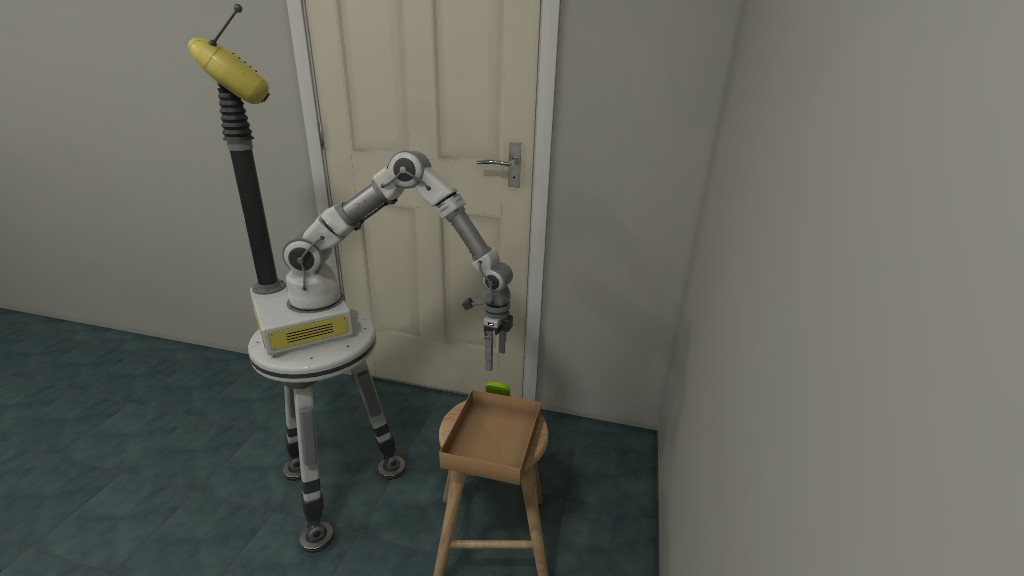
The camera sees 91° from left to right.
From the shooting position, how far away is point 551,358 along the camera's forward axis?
1985 millimetres

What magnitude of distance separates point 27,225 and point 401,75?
2.123 meters

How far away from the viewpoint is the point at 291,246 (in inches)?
49.94

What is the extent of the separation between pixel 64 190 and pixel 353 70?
1.593 meters

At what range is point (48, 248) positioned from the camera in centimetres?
243.3

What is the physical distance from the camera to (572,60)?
1.511m

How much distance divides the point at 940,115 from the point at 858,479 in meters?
0.306

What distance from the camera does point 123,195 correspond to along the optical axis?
85.56 inches

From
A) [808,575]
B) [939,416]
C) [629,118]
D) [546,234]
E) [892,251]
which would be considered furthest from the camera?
[546,234]

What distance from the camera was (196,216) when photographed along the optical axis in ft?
6.965

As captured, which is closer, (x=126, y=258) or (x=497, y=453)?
(x=497, y=453)

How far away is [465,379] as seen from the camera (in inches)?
84.32

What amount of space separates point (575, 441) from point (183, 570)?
1303 mm

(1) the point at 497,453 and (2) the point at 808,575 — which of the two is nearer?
(2) the point at 808,575

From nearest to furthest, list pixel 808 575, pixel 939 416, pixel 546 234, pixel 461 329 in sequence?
pixel 939 416 < pixel 808 575 < pixel 546 234 < pixel 461 329

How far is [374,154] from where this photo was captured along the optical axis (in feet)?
5.919

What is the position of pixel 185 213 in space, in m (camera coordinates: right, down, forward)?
(-1.386, -0.316, 2.131)

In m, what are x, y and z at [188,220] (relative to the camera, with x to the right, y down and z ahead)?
(-1.381, -0.288, 2.143)

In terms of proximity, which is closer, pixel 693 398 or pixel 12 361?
pixel 693 398

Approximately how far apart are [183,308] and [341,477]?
4.207 feet

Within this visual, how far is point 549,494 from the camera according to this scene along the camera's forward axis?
5.602 ft

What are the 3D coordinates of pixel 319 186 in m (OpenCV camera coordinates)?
(-0.728, -0.384, 1.897)

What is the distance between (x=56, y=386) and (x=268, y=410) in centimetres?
96.3
